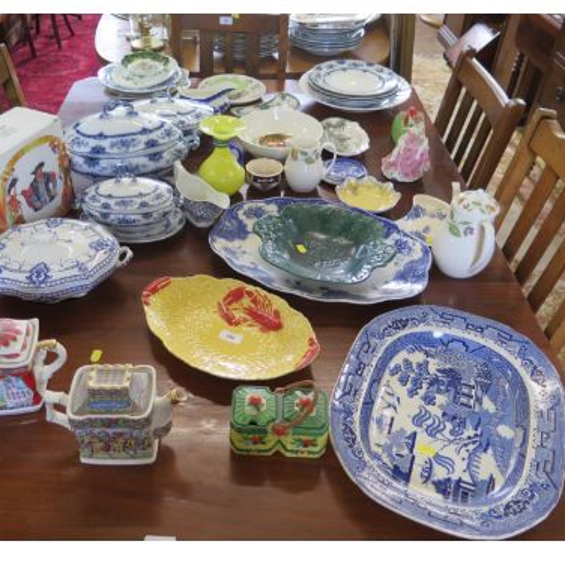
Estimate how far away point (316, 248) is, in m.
1.113
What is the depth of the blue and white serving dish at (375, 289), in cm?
107.6
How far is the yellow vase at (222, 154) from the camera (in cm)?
124.2
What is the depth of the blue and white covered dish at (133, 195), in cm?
112.1
